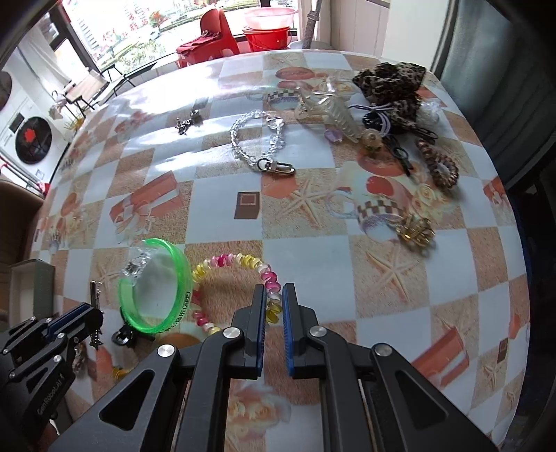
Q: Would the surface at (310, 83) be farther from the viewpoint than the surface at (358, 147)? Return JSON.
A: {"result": true}
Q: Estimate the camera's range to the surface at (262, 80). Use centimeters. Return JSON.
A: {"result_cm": 23.4}
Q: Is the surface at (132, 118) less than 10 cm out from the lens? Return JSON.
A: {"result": false}
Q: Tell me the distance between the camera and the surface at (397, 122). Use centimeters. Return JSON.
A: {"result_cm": 16.8}
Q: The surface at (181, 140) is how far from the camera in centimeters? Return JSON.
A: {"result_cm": 21.5}
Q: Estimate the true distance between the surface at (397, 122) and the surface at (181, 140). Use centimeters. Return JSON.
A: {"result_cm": 23.8}
